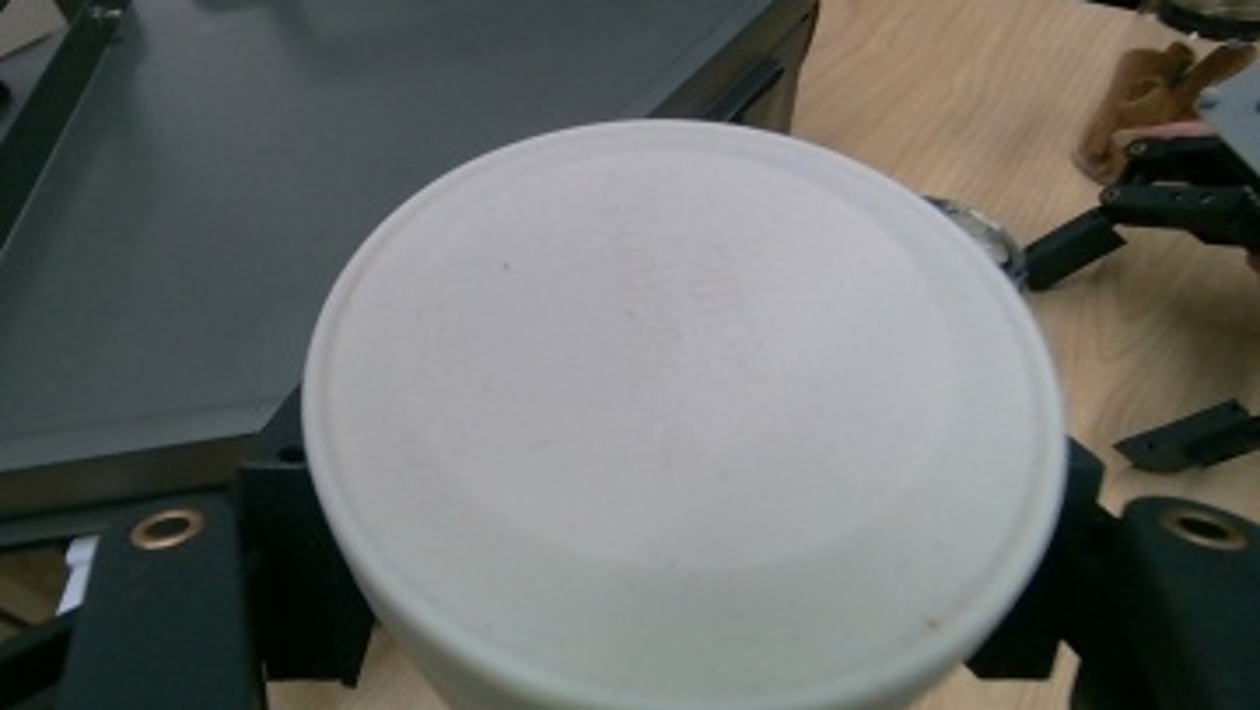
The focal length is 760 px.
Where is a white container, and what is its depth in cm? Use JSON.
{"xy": [680, 438], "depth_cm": 6.9}
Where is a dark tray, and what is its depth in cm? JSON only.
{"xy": [243, 229], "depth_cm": 24.9}
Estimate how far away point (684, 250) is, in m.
0.083
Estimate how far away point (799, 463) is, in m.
0.067
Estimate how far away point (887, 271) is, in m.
0.080
